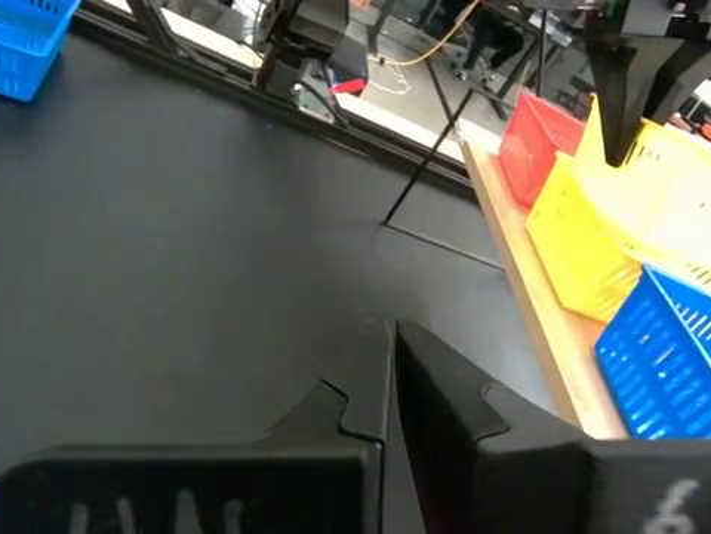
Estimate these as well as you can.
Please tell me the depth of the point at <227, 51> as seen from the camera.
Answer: 666 millimeters
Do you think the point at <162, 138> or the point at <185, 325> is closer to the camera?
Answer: the point at <185, 325>
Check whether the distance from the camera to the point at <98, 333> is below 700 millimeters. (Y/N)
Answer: Y
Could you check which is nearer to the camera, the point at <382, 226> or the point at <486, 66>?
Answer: the point at <382, 226>
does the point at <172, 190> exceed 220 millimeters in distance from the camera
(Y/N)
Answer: Y
